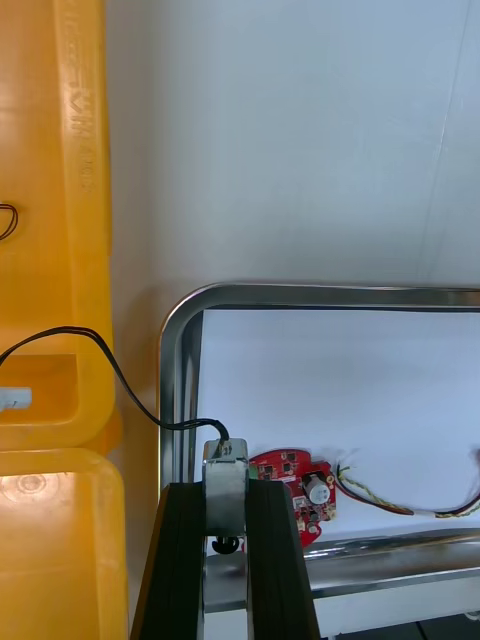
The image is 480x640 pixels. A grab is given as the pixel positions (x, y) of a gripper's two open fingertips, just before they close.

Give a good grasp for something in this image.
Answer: [[306, 514], [324, 447]]

